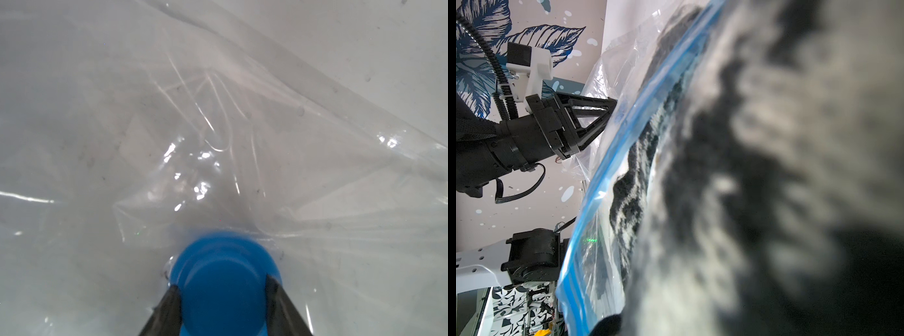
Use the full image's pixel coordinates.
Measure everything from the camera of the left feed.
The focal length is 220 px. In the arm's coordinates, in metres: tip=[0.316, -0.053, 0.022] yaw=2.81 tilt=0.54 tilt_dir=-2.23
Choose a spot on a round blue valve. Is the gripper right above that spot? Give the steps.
Round blue valve: at (222, 308)
Spot straight below the gripper: (222, 292)
Error right in the image ≈ -0.003 m
Error up in the image ≈ -0.002 m
Image right, in the arm's axes = (cos(yaw), sin(yaw)) = (cos(2.81), sin(2.81)) = (-0.946, 0.326)
Image up, in the arm's axes = (-sin(yaw), cos(yaw)) = (-0.326, -0.946)
Move = error right × image right + error up × image up = -0.003 × (-0.946, 0.326) + (-0.002) × (-0.326, -0.946) = (0.003, 0.001) m
New position = tip + move = (0.316, -0.053) + (0.003, 0.001) = (0.319, -0.052) m
Length of the move = √(0.003² + 0.001²) = 0.003 m
Lined up (within 0.02 m)? 0.003 < 0.02, so yes
